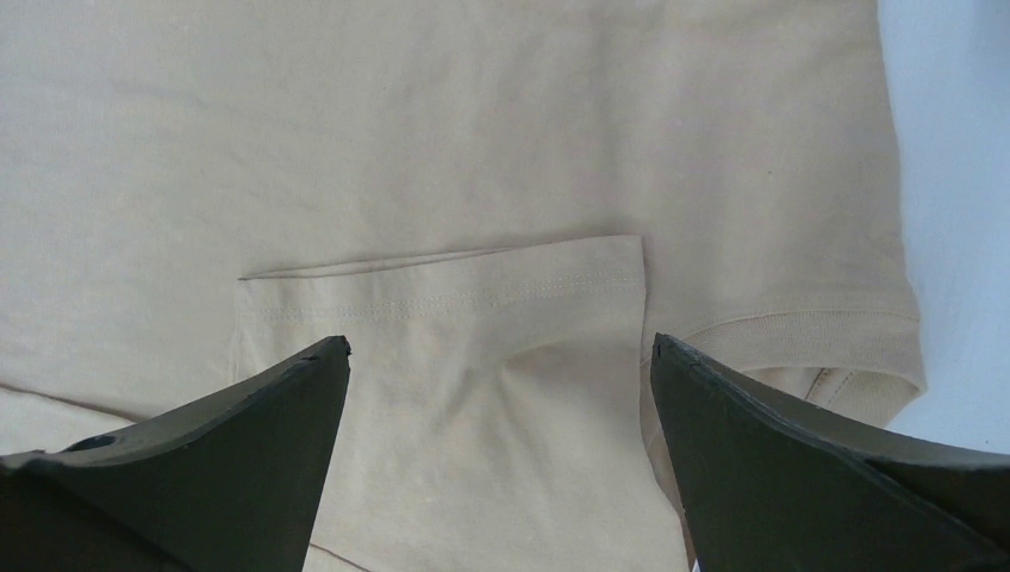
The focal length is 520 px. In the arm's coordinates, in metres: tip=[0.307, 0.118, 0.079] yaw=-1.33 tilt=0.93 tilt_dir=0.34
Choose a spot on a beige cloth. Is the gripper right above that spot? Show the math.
Beige cloth: pixel (243, 137)
Where the gripper would land: (523, 334)
Gap right in the picture ~ -0.130 m
Gap up in the picture ~ 0.091 m
Picture right, in the arm's axes = (cos(yaw), sin(yaw)) = (cos(-1.33), sin(-1.33)) = (0.238, -0.971)
Picture up, in the arm's axes = (-sin(yaw), cos(yaw)) = (0.971, 0.238)
Move = gap right * picture right + gap up * picture up = -0.130 * (0.238, -0.971) + 0.091 * (0.971, 0.238) = (0.057, 0.148) m
Target = tip + move = (0.307, 0.118) + (0.057, 0.148) = (0.364, 0.266) m
Distance to move = sqrt(0.057**2 + 0.148**2) = 0.159 m
Lined up (within 0.02 m)? 0.159 >= 0.02, so no
